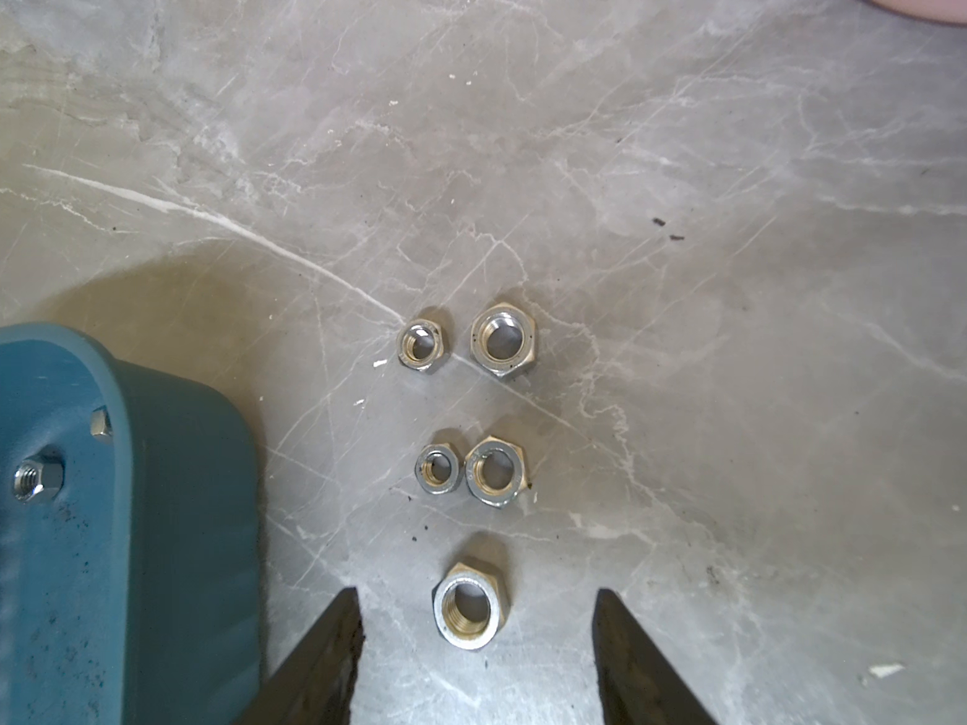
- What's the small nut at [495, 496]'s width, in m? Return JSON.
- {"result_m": 0.023}
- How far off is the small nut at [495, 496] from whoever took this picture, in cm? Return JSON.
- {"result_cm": 14.6}
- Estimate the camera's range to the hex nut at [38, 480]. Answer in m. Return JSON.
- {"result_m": 0.195}
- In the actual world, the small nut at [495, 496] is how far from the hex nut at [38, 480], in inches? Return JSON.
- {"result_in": 8.6}
